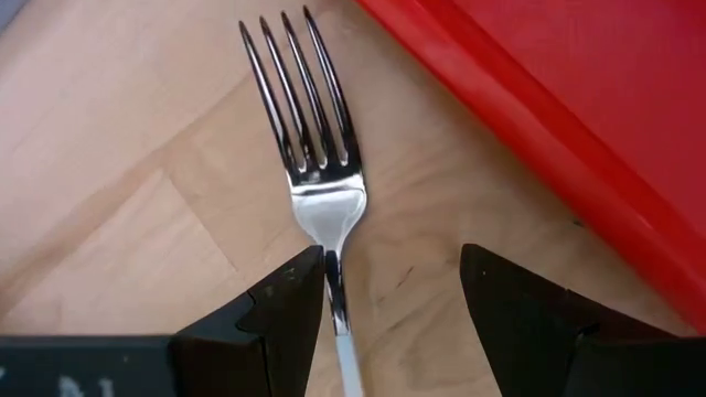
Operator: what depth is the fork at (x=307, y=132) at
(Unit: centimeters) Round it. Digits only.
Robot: 12
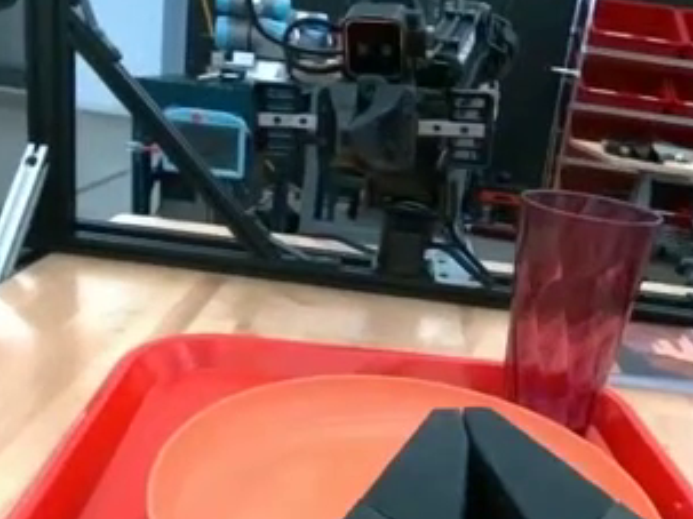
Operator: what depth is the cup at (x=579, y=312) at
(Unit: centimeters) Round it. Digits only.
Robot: 44
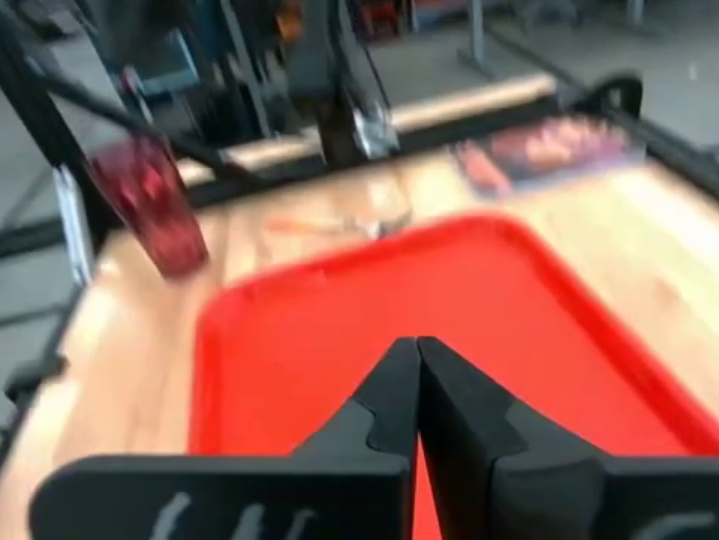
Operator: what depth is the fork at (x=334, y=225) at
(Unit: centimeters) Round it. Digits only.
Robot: 59
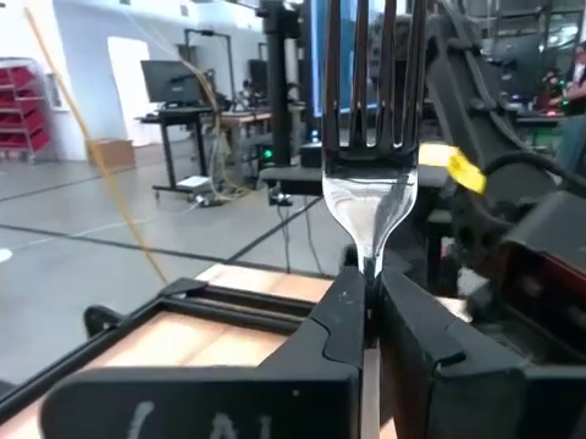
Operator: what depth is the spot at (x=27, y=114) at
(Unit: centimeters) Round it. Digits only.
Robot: 628
